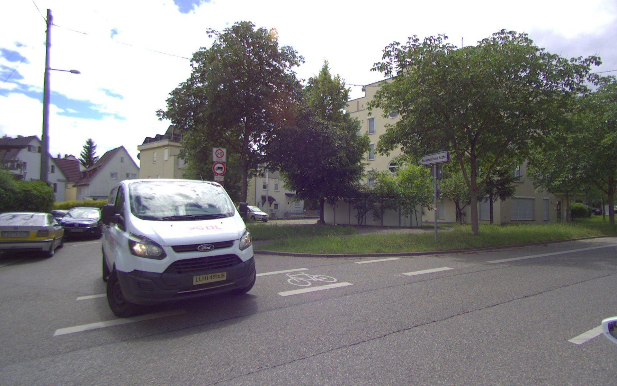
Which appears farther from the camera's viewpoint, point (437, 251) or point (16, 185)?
point (16, 185)

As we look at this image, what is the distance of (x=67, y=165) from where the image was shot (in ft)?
185

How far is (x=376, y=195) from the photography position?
2067 cm

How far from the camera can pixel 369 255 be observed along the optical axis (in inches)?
363

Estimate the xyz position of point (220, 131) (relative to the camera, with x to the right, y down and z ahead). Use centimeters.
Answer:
(-562, -383, 1966)

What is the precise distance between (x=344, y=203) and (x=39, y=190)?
18118 millimetres

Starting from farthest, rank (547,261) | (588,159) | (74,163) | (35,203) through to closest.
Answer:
(74,163) → (588,159) → (35,203) → (547,261)

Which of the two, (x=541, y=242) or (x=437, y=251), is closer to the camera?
(x=437, y=251)

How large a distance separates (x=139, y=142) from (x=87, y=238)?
3062cm

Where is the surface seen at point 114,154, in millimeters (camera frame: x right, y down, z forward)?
(-31910, -6283, 51322)

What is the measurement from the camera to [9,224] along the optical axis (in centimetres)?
932

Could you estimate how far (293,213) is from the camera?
4474cm

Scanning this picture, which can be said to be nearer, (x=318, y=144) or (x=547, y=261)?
(x=547, y=261)

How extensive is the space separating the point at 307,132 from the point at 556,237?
1175 cm

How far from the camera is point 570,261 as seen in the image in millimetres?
7864

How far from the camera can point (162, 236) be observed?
165 inches

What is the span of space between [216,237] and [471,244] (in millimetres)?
9408

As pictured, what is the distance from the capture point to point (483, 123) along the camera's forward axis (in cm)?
1340

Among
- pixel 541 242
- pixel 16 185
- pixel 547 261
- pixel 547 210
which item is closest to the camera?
pixel 547 261

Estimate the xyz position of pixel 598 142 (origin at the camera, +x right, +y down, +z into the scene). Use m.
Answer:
(15.71, -2.74, 17.27)

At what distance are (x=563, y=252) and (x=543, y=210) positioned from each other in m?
25.2

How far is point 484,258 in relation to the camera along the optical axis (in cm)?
854

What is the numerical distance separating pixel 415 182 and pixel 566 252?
11879mm
